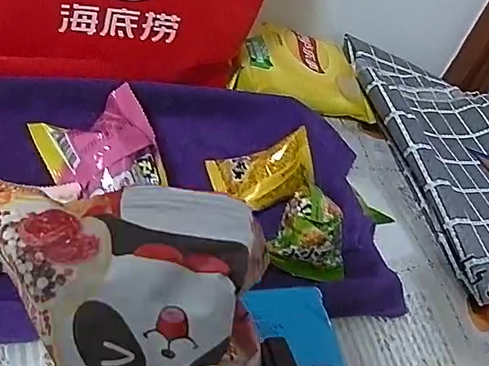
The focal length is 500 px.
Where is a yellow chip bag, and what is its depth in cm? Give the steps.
Position in the image: (266, 177)
Edges: (256, 152), (275, 204)
Span in the image = √((275 - 256)² + (204 - 152)²) = 55 px
Actual span ≈ 4.3 cm
Depth = focal length · actual span / span in the image = 500 · 4.3 / 55 = 39.1 cm
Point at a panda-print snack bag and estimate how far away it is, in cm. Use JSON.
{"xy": [130, 281], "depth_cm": 9.1}
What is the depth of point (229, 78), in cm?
45.6
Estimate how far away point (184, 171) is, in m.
0.417
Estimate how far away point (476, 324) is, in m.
0.401
